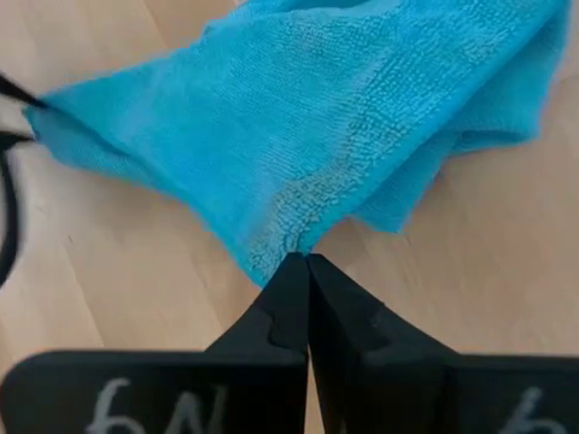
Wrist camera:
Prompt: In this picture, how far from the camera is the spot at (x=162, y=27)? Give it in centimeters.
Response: 24.2 cm

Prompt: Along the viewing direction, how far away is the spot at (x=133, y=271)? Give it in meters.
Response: 0.254 m

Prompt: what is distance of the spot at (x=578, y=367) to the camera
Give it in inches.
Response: 1.4 in

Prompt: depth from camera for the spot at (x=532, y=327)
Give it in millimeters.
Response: 182 mm

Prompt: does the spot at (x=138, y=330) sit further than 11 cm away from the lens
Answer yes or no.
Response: yes

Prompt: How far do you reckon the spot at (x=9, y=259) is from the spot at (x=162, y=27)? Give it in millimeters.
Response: 215 mm

